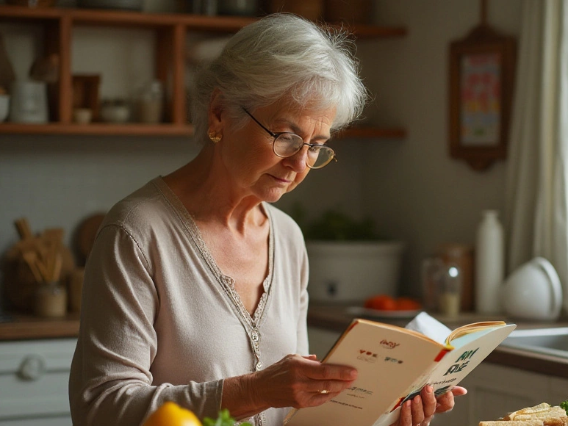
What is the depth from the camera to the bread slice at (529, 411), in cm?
194.8
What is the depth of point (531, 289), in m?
3.736
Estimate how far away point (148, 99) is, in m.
4.195
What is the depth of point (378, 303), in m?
3.984
